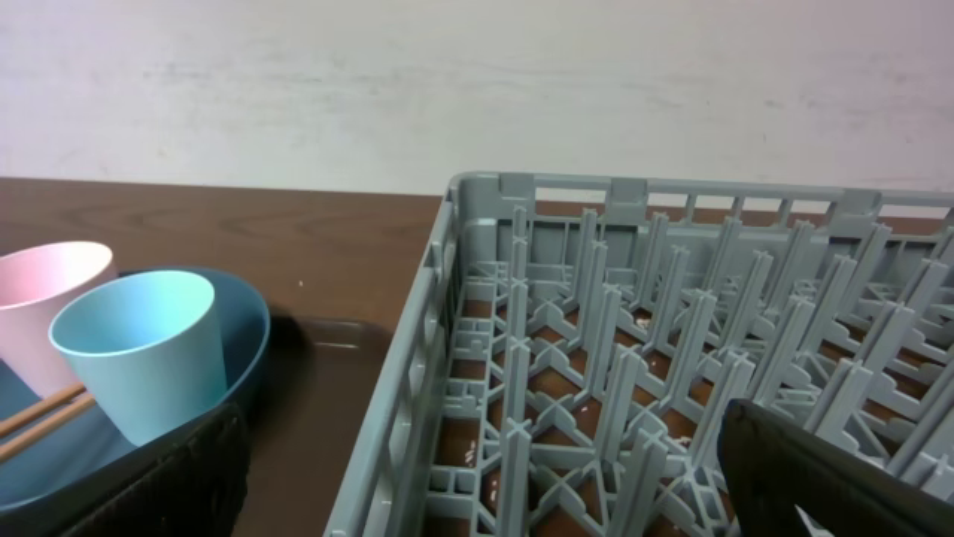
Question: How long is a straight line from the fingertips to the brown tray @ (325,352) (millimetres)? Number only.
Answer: 289

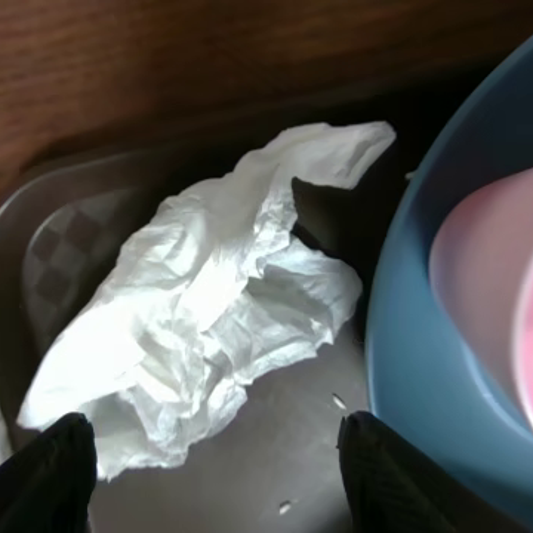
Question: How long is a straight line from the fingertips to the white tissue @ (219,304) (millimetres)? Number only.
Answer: 67

